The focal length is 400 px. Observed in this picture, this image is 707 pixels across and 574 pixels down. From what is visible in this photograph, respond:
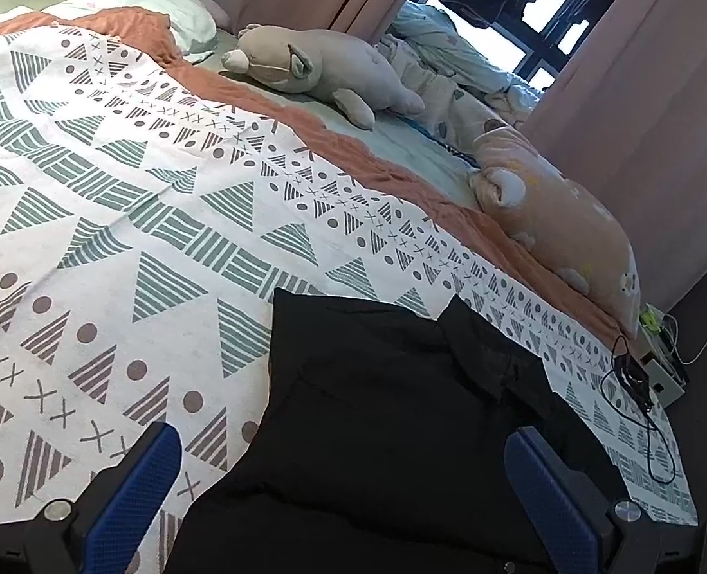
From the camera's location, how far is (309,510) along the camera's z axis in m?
0.213

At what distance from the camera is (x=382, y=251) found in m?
0.525

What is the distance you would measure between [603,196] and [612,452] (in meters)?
1.154

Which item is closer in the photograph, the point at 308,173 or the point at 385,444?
the point at 385,444

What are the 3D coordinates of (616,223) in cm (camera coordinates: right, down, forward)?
(75.8, -19.5, 95.3)

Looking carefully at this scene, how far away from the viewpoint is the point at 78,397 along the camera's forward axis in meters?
0.194

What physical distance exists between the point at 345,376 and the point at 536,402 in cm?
25.9

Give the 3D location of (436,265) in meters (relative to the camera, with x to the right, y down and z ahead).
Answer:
(0.120, -0.031, 0.566)

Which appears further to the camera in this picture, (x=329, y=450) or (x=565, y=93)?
(x=565, y=93)

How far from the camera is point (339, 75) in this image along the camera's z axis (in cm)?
88.7

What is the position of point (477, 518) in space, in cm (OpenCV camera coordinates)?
(9.9, 17.7, 25.9)

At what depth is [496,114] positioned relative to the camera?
1.388 meters

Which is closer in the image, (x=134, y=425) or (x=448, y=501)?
(x=134, y=425)

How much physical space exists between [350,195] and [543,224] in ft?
1.739

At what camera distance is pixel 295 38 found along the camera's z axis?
80.8 cm

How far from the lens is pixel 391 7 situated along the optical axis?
1.079 metres

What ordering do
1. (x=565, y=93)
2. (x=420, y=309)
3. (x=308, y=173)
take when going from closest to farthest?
(x=420, y=309)
(x=308, y=173)
(x=565, y=93)

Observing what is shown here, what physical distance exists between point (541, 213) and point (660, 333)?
110.4 cm

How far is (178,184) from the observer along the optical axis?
39.3 cm

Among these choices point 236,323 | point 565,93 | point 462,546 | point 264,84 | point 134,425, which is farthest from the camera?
point 565,93

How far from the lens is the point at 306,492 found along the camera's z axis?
216 millimetres

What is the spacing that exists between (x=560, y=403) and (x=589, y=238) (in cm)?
59.1

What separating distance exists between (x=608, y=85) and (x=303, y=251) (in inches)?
52.97
